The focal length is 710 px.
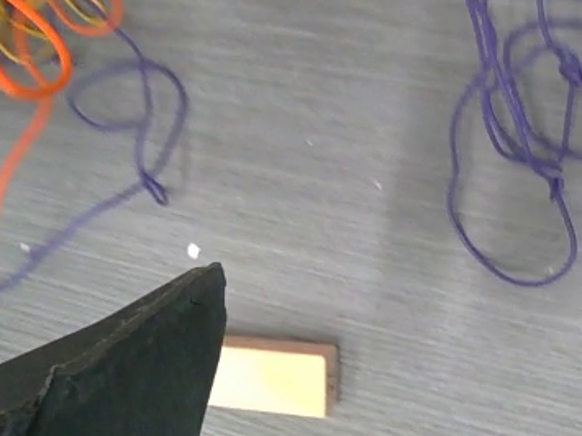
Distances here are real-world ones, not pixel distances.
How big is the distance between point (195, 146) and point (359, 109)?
7.0cm

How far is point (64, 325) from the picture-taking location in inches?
12.83

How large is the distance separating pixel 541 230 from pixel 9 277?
0.23 meters

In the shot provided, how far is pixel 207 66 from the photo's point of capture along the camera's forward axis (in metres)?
0.29

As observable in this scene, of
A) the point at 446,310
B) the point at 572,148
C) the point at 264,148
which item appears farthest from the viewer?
the point at 264,148

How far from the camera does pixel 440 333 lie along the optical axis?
0.26 meters

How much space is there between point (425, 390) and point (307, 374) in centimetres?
4.5

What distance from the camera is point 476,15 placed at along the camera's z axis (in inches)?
9.56

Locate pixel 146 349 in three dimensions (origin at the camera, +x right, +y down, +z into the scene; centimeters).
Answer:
(-2.1, 2.0, 11.3)

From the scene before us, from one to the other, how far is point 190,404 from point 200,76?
0.18m

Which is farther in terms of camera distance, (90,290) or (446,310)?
(90,290)

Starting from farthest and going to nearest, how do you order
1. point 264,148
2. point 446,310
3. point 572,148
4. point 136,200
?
point 136,200
point 264,148
point 446,310
point 572,148

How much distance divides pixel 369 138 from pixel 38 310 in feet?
0.55

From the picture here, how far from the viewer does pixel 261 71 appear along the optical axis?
10.91 inches

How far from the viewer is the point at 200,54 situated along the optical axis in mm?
286

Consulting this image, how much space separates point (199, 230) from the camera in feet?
0.97

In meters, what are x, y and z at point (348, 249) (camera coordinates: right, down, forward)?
(0.023, 0.012, 0.272)

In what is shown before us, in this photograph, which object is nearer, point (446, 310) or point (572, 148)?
point (572, 148)

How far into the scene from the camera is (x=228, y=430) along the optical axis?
0.986 feet

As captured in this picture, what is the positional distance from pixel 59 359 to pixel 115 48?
8.68 inches

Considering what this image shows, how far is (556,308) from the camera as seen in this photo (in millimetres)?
243

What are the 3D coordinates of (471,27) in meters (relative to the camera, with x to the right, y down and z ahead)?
(0.064, -0.068, 0.244)

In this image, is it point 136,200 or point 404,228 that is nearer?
point 404,228
